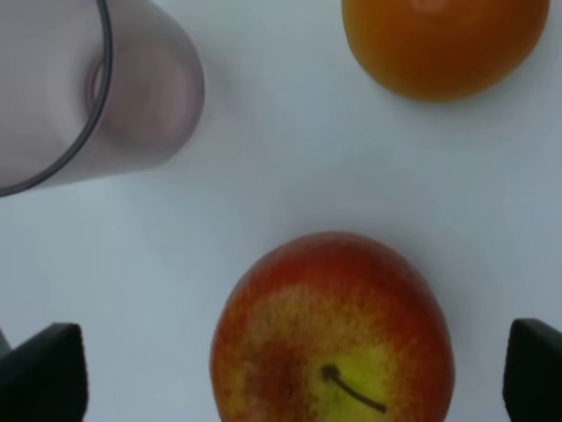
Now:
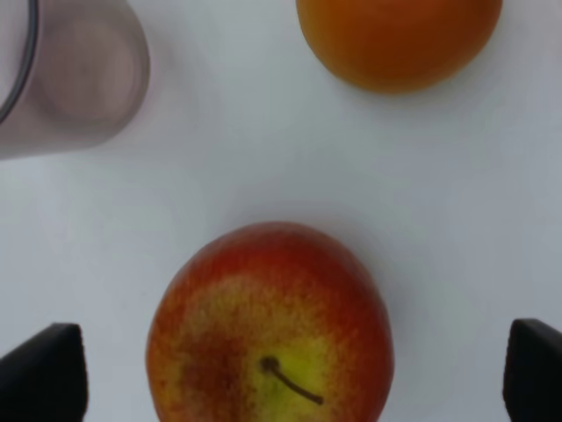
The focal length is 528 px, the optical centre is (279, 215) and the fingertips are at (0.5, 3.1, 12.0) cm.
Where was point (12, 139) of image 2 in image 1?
[85, 164]
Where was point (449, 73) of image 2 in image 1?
[496, 79]
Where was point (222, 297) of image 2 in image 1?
[282, 307]
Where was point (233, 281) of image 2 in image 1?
[292, 291]
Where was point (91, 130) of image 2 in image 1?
[153, 151]
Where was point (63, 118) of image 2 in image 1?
[129, 140]
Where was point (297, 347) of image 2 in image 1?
[357, 356]
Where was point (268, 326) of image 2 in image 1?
[327, 335]
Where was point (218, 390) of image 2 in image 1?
[281, 399]
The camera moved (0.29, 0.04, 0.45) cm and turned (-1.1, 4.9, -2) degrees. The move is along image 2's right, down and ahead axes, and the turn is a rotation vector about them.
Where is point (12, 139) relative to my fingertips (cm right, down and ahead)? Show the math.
Same point in image 1: (85, 164)
Lens distortion: small, but the parallax is too slight for a reliable depth
Estimated depth: about 12.6 cm
Right of the camera = (x - centre x) * depth / focal length = (12 - 279) * 12.6 / 528 = -6.4 cm
Down from the camera = (y - centre y) * depth / focal length = (139 - 215) * 12.6 / 528 = -1.8 cm
From the fingertips = (right, down, depth) - fingertips = (-6.4, -1.8, 12.6) - (0.5, 3.1, 12.0) = (-6.9, -4.9, 0.6) cm
Is that point where the fingertips would close? no
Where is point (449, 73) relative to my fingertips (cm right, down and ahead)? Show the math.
Same point in image 1: (496, 79)
Lens distortion: small
With the camera's turn undone = (496, 79) rotated by (1.1, -4.9, 2) degrees = (450, 79)
Shift in y = 79 - 73 = 6 px, too small to triangulate
Estimated depth: about 17.4 cm
Right of the camera = (x - centre x) * depth / focal length = (449 - 279) * 17.4 / 528 = 5.6 cm
Down from the camera = (y - centre y) * depth / focal length = (73 - 215) * 17.4 / 528 = -4.7 cm
From the fingertips = (right, down, depth) - fingertips = (5.6, -4.7, 17.4) - (0.5, 3.1, 12.0) = (5.1, -7.8, 5.4) cm
Is that point where the fingertips would close? no
